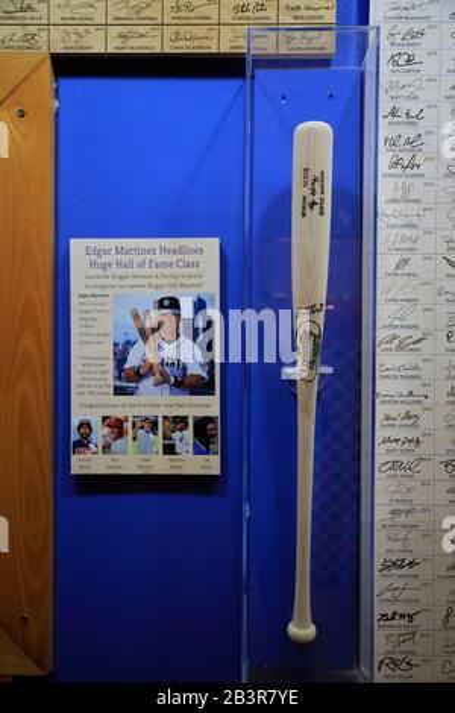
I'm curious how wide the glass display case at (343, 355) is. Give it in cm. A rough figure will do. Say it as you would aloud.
twenty-one centimetres

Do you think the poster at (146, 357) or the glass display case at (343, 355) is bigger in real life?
the glass display case

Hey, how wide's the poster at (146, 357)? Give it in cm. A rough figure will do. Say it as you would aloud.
twenty-five centimetres

